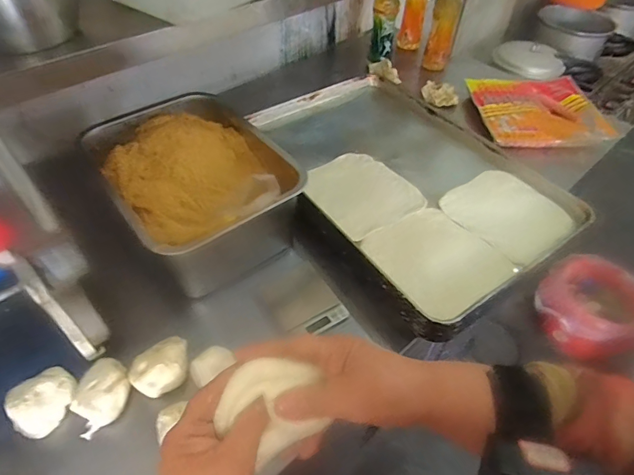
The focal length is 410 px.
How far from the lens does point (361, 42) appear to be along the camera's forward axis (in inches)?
53.55

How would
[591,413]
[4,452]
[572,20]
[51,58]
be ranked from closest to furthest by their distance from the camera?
1. [591,413]
2. [4,452]
3. [51,58]
4. [572,20]

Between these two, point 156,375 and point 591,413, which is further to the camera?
point 156,375

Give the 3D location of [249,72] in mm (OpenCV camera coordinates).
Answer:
(-186, -456, 1146)

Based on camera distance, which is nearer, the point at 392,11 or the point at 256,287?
the point at 256,287

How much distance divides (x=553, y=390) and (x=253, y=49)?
1075 millimetres

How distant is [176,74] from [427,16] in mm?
741

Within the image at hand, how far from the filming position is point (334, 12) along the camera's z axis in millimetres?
1227

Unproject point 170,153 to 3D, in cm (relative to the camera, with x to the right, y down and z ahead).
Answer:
(-24.4, -14.1, 69.1)

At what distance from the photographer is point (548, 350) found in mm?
1502

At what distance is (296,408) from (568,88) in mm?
1113

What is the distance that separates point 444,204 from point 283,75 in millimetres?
621

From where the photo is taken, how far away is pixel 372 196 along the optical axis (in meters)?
0.77

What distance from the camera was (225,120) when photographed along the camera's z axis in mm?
766

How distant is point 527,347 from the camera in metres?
1.53

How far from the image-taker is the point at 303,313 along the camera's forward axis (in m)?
0.63

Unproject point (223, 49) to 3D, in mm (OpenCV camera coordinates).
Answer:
(-236, -473, 1041)

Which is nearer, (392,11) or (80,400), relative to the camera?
(80,400)

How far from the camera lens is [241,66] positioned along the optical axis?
111.6 cm

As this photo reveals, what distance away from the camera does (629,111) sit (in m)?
2.09

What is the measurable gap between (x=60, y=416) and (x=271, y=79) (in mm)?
890

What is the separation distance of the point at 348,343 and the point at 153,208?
431mm

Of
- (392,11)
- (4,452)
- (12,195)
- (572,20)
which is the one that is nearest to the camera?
(12,195)
